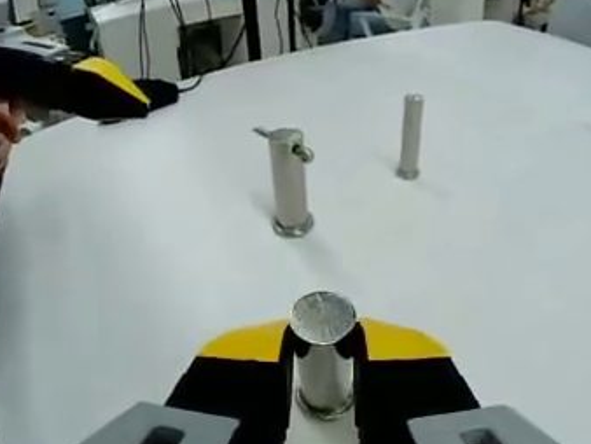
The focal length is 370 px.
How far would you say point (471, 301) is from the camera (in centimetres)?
17.6

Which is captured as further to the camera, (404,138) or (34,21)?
(34,21)

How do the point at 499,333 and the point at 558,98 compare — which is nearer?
the point at 499,333

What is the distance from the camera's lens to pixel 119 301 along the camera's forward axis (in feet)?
0.626

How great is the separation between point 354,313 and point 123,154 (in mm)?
297

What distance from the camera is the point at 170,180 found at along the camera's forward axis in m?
0.285

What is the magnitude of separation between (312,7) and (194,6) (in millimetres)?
1297

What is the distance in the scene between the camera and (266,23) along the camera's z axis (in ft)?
5.910

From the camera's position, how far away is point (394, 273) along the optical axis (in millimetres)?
198

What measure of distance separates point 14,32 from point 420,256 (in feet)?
0.915

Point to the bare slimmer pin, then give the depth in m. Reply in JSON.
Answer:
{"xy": [410, 135], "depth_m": 0.245}

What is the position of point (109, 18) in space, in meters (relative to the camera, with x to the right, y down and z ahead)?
(-0.978, -0.999, 1.508)

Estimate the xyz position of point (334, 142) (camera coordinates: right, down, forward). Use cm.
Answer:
(3.5, -6.9, 31.7)

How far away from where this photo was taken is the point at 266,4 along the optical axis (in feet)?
5.701

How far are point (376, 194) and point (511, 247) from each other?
100mm

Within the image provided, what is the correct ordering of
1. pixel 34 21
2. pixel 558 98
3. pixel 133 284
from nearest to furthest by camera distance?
pixel 133 284 → pixel 558 98 → pixel 34 21

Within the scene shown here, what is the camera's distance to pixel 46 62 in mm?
145

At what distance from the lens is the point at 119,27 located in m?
1.508
